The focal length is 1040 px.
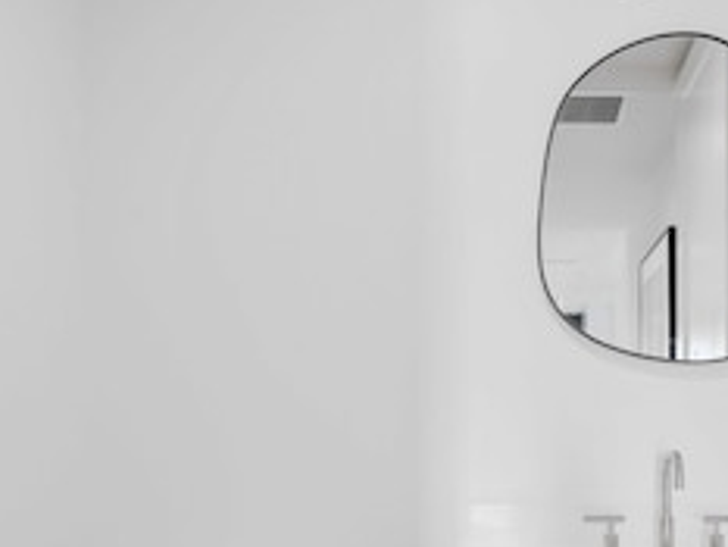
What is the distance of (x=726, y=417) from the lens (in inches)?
77.0

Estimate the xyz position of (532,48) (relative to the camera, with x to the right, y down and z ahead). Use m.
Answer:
(0.34, -0.43, 2.12)

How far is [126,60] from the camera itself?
2.27m

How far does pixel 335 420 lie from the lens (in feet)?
6.87

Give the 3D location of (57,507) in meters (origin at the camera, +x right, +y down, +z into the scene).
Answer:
(-0.59, 0.46, 2.06)

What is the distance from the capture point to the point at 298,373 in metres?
2.12

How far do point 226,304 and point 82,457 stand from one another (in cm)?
43

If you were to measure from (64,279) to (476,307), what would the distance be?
0.81 meters

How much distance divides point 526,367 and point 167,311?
739 millimetres

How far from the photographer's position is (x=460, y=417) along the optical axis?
6.74 feet

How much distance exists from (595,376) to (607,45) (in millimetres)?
649

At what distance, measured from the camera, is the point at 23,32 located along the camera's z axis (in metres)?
2.06

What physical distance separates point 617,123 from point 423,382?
635 mm

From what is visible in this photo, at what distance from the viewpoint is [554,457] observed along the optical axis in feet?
6.56

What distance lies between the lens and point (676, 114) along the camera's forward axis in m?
2.06

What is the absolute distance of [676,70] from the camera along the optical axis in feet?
6.77

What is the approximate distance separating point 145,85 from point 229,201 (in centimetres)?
30

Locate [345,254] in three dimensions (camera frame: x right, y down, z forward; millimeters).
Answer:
(-32, -31, 2138)
